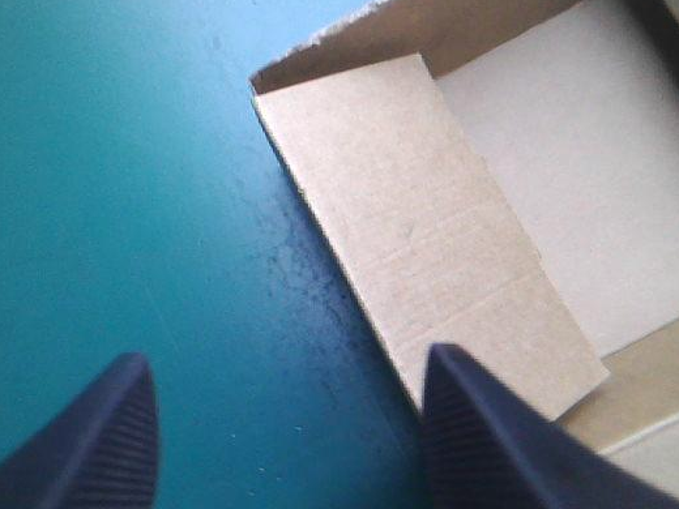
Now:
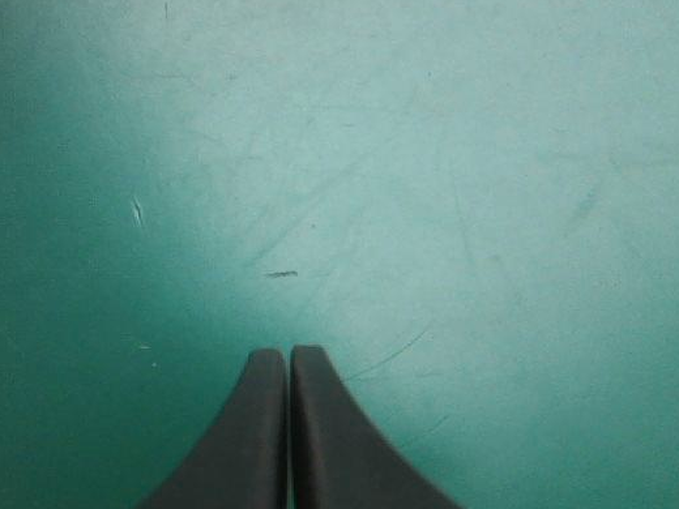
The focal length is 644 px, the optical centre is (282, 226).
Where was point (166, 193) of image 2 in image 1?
out of view
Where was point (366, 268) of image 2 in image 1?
out of view
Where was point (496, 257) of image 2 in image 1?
out of view
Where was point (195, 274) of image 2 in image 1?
out of view
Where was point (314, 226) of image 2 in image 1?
out of view
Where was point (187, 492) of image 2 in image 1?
on the gripper
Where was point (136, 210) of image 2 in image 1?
out of view
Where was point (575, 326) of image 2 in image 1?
out of view
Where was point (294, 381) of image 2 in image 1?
on the gripper
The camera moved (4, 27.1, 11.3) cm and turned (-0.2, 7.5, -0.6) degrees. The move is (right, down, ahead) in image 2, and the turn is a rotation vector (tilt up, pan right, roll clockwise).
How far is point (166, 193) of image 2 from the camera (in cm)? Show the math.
Same point in image 1: out of view, so can't triangulate
Depth ≈ 20.5 cm
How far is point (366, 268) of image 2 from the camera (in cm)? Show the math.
Same point in image 1: out of view, so can't triangulate
Depth ≈ 20.2 cm
